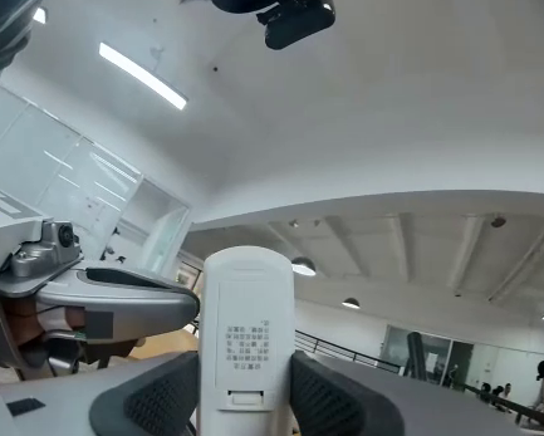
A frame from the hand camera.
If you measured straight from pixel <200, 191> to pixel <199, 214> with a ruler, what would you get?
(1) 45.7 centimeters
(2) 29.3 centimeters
(1) 45.7 centimeters
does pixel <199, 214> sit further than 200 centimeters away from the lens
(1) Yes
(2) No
(1) Yes
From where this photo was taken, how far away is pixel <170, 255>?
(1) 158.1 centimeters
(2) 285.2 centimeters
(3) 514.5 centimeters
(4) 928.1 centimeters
(2) 285.2 centimeters
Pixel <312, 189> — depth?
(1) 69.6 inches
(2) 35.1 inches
(1) 69.6 inches
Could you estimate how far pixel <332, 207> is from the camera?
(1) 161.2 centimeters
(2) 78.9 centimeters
(1) 161.2 centimeters
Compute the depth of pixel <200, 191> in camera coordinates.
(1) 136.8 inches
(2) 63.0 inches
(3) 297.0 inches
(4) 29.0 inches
(1) 136.8 inches
